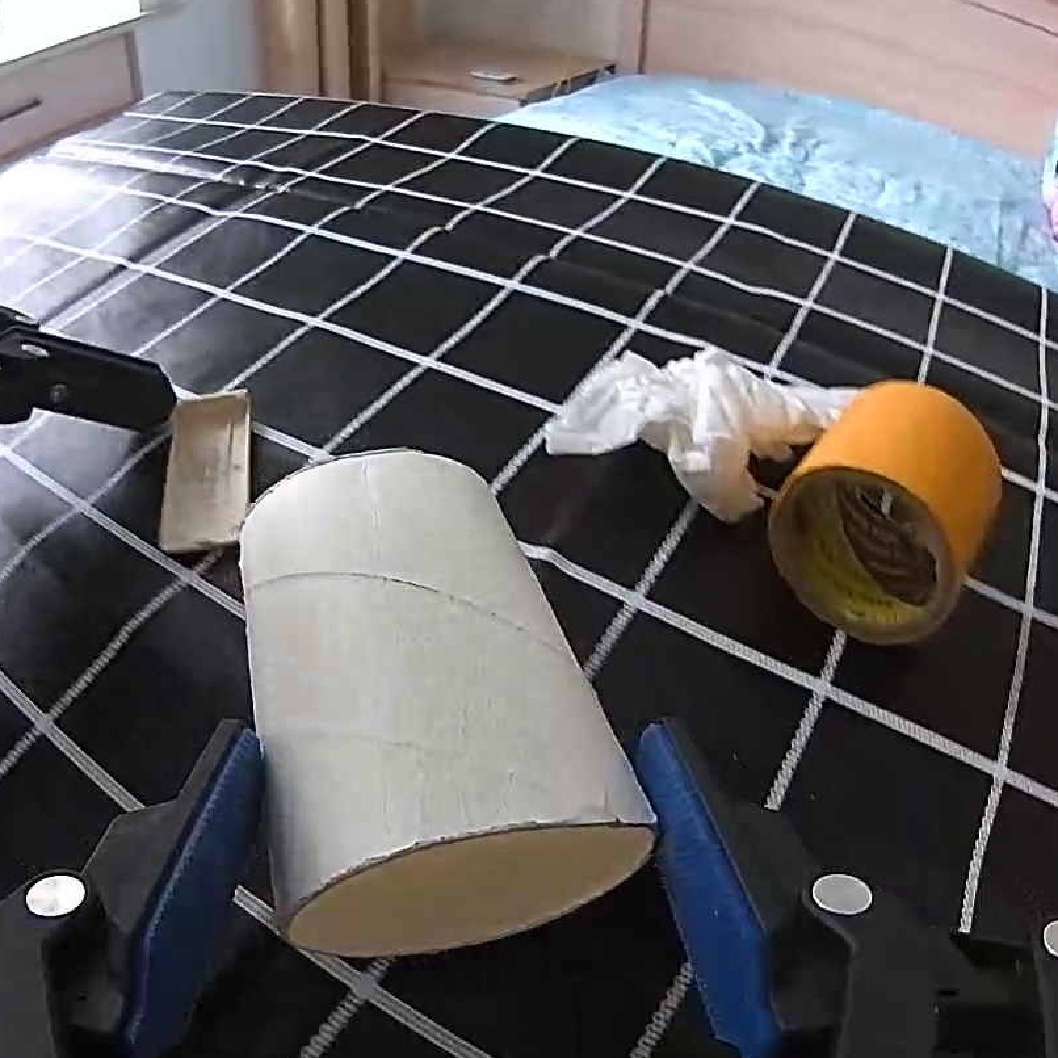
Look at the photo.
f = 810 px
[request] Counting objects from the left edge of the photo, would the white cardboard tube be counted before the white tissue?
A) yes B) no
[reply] A)
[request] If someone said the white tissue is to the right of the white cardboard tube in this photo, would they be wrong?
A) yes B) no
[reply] B)
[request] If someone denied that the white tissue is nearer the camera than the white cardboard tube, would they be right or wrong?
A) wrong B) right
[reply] B)
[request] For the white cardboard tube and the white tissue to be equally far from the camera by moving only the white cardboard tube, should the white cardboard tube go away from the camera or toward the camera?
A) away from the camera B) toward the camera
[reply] A)
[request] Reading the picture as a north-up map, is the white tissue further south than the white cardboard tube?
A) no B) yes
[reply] A)
